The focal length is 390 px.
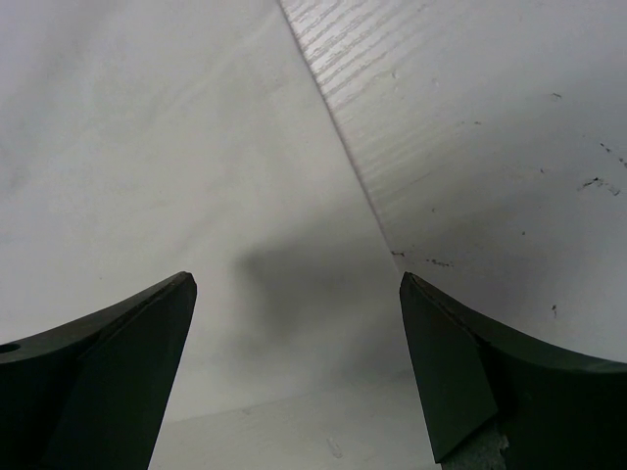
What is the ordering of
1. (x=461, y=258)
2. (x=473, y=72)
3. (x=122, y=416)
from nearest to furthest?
(x=122, y=416)
(x=473, y=72)
(x=461, y=258)

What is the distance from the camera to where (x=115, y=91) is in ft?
0.552

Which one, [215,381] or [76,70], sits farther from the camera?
[215,381]

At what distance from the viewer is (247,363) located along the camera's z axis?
0.200 metres

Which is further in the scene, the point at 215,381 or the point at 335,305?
the point at 215,381

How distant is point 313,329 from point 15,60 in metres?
0.184

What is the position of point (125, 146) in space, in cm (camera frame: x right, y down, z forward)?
(-8.6, -4.3, 17.5)

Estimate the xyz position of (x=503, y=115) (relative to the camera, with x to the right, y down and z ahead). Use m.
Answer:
(0.073, -0.049, 0.147)

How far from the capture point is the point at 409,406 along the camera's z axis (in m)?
0.192

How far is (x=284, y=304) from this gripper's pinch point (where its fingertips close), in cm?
4.0

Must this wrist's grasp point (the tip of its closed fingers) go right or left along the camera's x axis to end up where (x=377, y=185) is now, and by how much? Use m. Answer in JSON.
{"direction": "right", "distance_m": 0.033}

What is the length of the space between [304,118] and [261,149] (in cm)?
2.3

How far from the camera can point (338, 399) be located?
7.78 inches

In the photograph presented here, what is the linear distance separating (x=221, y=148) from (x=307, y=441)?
0.524 feet

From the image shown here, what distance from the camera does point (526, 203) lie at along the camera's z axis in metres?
0.155

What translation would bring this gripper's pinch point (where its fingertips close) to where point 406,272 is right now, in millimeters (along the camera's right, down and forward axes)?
(45, -3, 10)

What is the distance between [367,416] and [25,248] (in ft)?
0.656

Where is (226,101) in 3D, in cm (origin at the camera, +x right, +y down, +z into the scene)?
(-3.7, -5.9, 16.2)

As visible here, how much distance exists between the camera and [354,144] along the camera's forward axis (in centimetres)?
16.0

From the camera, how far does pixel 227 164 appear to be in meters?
0.170

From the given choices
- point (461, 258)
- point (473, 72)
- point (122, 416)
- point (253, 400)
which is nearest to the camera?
point (122, 416)

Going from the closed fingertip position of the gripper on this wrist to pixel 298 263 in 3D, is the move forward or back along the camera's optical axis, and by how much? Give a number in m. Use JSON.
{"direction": "forward", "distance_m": 0.029}

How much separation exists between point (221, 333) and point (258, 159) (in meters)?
0.091

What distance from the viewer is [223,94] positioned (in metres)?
0.161

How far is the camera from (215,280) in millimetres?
188

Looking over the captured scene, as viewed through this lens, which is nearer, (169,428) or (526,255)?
(526,255)
